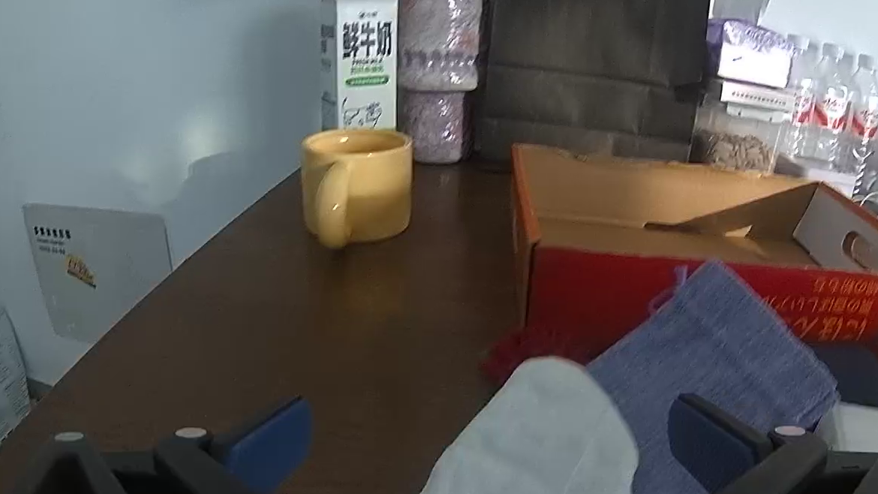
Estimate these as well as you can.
With the camera as the reference point, is the blue knitted pouch farther or closer than the milk carton near (360,53)?
closer
I need the black paper bag near (600,38) at the yellow mug. Do I move it left or right in the picture?
left
Tell me whether the white cloth near (533,466) has to head closer to the camera or farther from the camera to reach the milk carton near (360,53).
farther
